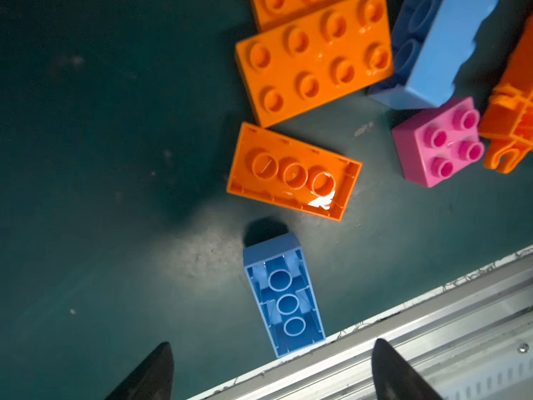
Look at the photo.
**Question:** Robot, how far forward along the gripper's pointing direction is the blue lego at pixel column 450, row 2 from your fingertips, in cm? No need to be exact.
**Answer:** 6 cm

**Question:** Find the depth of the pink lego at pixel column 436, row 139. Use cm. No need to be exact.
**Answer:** 12 cm

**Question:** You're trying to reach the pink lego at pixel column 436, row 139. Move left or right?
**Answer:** right

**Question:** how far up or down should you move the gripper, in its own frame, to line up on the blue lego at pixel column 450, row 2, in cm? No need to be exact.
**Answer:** 11 cm up

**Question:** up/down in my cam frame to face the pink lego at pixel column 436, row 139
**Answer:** up

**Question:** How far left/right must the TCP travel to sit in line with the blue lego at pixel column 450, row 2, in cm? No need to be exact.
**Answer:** 7 cm to the right

